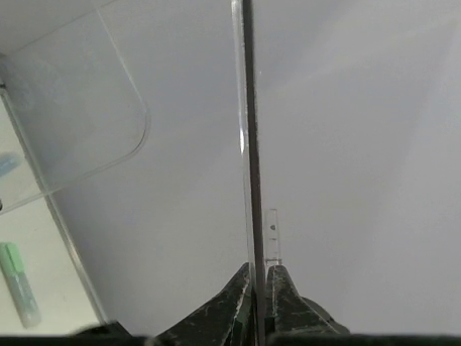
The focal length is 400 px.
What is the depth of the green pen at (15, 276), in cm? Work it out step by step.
Physical size: about 11.6 cm
Edges: (3, 244), (34, 324)
Apparent size = sqrt((34 - 3)^2 + (324 - 244)^2) = 86 px
Depth = focal length * physical size / apparent size = 400 * 11.6 / 86 = 54.0 cm
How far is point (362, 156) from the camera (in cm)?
65.9
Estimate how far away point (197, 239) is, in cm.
70.8
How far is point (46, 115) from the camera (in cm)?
70.2
